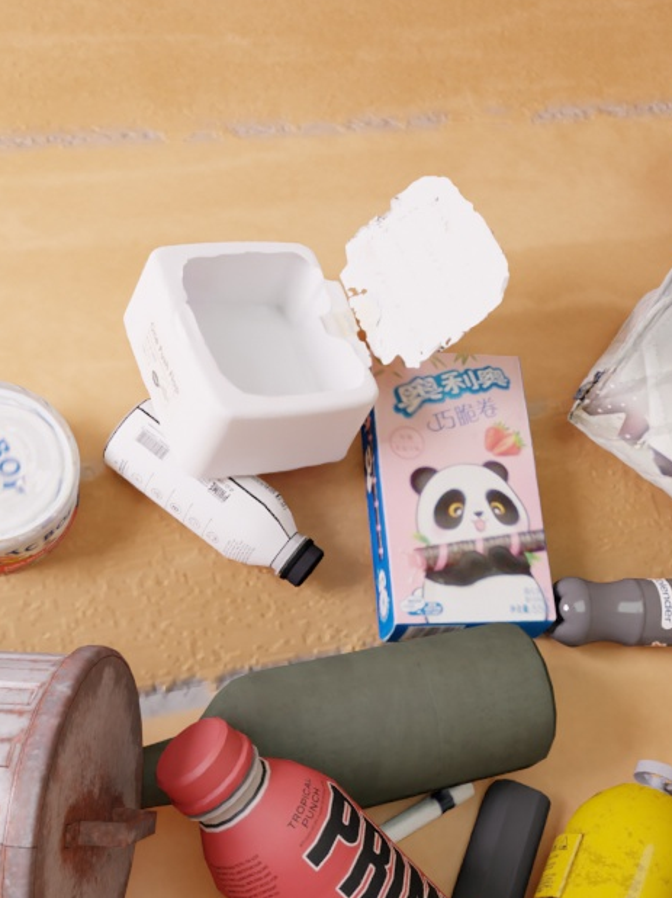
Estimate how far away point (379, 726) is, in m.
0.57
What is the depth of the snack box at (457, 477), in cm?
69.8
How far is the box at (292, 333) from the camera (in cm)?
65.6
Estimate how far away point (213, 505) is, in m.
0.64
